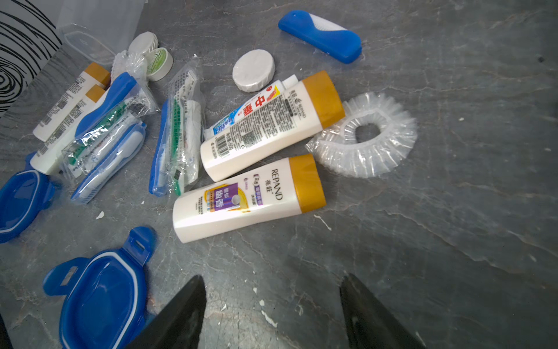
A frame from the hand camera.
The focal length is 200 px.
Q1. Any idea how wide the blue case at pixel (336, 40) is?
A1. 3.0 cm

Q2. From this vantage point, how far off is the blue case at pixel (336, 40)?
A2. 18.7 cm

